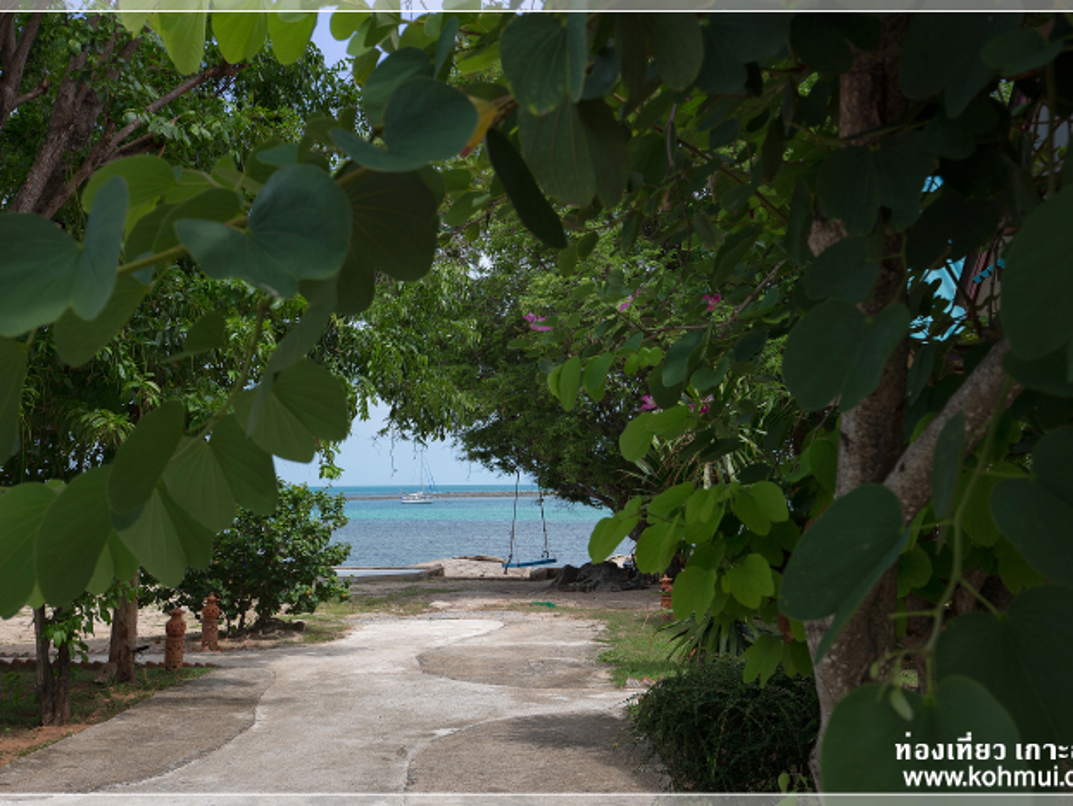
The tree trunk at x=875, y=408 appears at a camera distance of 15 ft.
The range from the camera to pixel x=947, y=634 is 14 ft.
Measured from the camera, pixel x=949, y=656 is 14 ft away.
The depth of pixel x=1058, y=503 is 14 ft.
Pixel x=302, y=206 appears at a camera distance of 14 ft.
